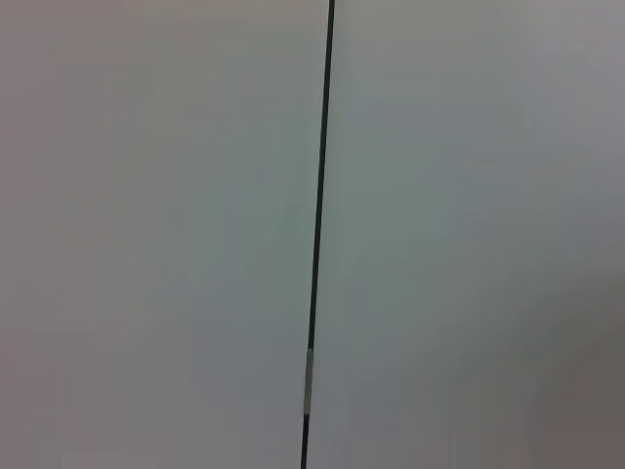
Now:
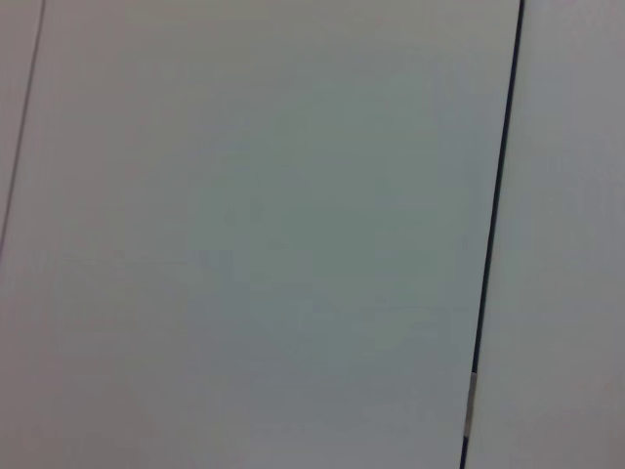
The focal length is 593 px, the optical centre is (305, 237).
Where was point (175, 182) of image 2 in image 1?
out of view
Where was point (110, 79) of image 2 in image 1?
out of view
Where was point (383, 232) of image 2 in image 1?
[212, 216]
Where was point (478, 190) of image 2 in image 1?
[304, 166]
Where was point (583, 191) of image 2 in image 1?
[403, 162]
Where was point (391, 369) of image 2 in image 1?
[230, 357]
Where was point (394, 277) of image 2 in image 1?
[226, 261]
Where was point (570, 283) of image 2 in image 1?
[397, 253]
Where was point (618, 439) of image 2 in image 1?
[451, 400]
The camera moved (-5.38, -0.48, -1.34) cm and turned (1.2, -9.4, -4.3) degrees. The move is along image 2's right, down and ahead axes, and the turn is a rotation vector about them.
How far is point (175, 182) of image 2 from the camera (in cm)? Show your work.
Same point in image 1: out of view, so can't triangulate
Estimated depth ≈ 48.2 cm
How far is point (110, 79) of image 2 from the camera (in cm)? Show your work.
Same point in image 1: out of view, so can't triangulate
Estimated depth ≈ 49.9 cm
